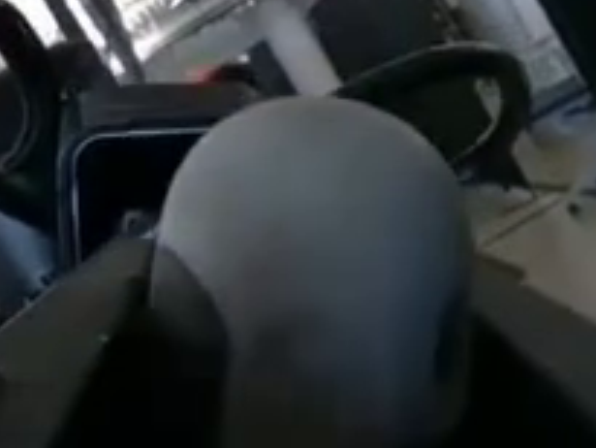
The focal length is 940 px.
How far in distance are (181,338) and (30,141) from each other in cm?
16.7

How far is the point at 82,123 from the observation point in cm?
20.1

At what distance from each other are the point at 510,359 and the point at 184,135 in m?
0.122

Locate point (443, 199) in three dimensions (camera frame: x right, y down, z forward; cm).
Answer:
(1.2, -0.2, 8.3)

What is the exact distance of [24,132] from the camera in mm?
235

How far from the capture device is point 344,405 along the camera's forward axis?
0.262 ft

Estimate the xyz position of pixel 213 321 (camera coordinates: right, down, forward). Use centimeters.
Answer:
(-0.7, 0.8, 7.9)

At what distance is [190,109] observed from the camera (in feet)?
0.656

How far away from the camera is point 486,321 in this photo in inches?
3.41

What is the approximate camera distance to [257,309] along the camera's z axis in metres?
0.078

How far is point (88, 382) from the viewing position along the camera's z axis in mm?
70

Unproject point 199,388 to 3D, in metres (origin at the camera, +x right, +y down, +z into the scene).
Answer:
(-0.009, 0.014, 0.081)

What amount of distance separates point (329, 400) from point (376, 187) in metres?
0.018

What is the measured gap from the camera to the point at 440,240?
81 mm

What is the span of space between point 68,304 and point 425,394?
0.032m

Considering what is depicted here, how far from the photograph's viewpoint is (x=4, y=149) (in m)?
0.238
